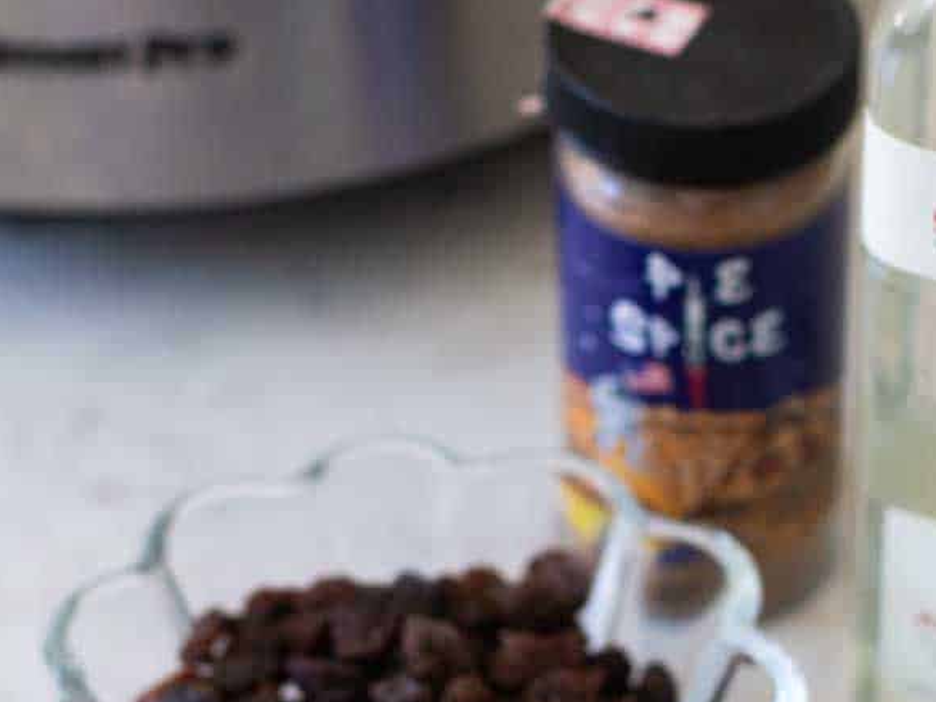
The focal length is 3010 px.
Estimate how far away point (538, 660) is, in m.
0.750
